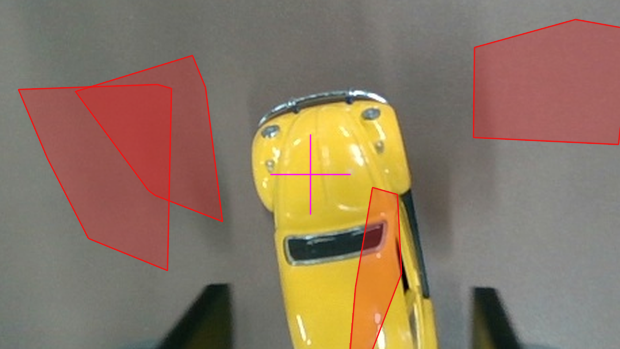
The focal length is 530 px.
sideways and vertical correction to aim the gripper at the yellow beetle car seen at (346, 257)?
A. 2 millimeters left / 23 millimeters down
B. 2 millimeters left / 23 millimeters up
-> B. 2 millimeters left / 23 millimeters up
